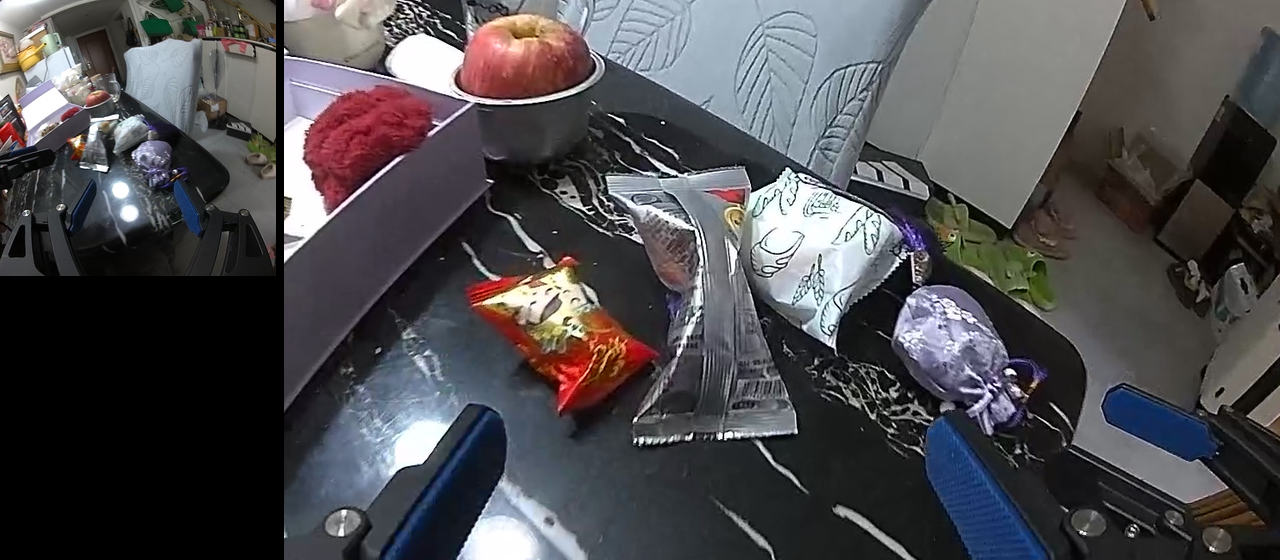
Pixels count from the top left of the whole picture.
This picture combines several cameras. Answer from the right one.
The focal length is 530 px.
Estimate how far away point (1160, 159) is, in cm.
177.2
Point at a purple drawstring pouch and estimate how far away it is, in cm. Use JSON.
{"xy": [951, 344], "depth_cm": 21.2}
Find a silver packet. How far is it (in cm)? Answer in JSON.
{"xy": [714, 314], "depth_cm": 19.7}
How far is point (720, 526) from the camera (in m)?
0.182
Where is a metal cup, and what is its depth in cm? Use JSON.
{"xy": [533, 124], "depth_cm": 28.4}
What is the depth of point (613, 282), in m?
0.262
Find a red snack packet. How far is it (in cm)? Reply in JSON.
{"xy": [560, 331], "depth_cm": 19.8}
